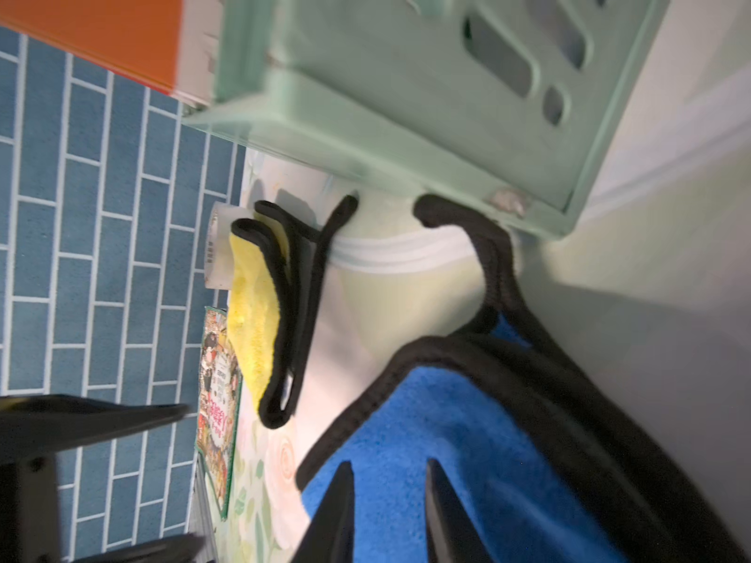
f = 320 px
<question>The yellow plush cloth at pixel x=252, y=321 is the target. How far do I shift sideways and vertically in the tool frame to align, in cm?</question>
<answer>12.0 centimeters to the left; 6.5 centimeters down</answer>
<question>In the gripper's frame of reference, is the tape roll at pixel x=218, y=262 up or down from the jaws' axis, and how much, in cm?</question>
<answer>4.1 centimeters down</answer>
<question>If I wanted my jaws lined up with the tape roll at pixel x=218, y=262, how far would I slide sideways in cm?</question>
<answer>18.1 centimeters to the left</answer>
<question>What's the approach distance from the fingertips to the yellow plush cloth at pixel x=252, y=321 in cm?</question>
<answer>18.5 centimeters</answer>
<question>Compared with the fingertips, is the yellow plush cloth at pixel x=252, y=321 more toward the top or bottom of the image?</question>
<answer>top</answer>
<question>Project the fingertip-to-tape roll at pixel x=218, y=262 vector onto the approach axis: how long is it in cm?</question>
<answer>26.0 centimeters</answer>
